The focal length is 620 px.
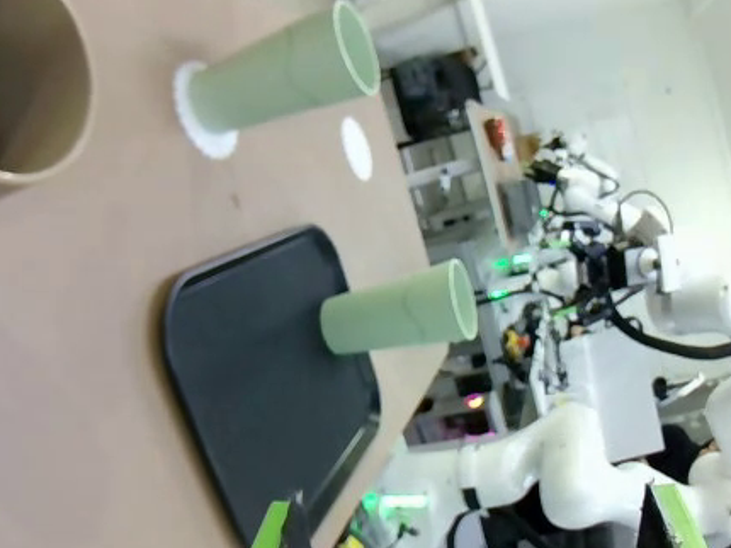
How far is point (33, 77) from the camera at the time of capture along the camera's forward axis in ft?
0.716

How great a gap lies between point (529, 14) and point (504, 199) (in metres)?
2.574

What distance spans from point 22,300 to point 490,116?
2256 mm

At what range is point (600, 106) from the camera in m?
4.611

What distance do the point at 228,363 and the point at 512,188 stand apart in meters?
1.990

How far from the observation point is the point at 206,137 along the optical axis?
1.836 ft

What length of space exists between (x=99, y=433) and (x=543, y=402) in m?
2.192

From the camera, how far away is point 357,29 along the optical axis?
542 mm

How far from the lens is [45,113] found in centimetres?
21.8

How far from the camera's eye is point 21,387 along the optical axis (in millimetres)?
321

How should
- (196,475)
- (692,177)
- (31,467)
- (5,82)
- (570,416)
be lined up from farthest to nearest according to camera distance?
(692,177) > (570,416) > (196,475) > (31,467) > (5,82)

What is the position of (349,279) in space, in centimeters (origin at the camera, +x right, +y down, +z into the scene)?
(-2.1, 0.7, 79.4)

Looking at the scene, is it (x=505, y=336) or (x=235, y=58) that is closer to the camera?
(x=235, y=58)

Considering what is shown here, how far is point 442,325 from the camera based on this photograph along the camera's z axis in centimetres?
63.2

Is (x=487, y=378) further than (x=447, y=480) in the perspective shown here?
Yes

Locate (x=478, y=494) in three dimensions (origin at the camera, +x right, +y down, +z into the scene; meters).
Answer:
(0.184, 0.366, 0.980)

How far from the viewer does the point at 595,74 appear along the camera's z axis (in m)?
4.575

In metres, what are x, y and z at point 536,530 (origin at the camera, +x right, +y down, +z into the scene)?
(0.780, 1.194, 2.657)

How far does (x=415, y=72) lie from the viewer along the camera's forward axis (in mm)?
3197

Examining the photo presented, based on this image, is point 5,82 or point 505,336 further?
point 505,336

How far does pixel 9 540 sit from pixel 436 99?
314.7cm

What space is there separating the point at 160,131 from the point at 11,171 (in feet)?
0.945

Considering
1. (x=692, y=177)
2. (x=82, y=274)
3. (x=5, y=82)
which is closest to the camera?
(x=5, y=82)
